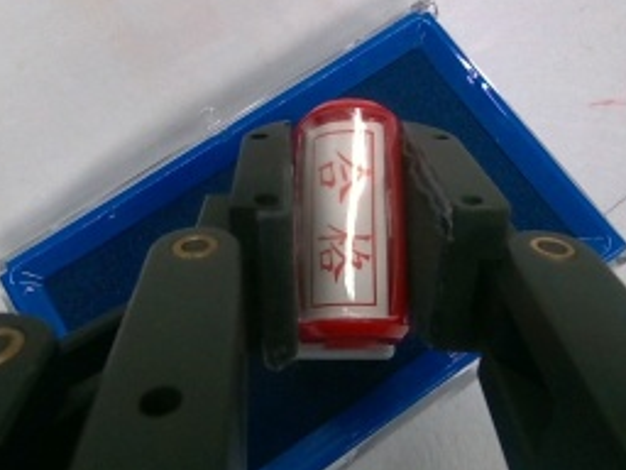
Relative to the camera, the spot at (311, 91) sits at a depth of 13.9 centimetres.
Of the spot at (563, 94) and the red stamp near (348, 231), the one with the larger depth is the spot at (563, 94).
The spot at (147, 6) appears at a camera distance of 16.7 centimetres.
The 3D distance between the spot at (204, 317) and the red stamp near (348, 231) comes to 4.2 centimetres.
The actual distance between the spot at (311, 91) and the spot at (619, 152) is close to 9.0 centimetres.
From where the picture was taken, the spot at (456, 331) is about 9.1 centimetres away.
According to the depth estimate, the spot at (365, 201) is 10.2 centimetres from the camera.
